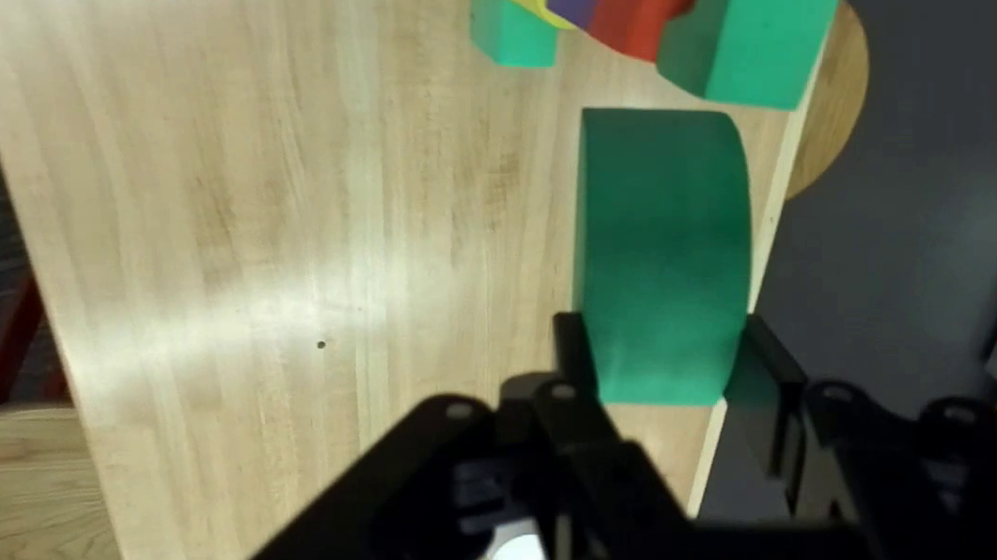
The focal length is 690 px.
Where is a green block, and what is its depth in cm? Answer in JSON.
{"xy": [663, 253], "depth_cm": 16.1}
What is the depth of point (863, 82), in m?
1.040
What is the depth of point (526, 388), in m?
0.141
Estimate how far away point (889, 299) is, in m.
2.465
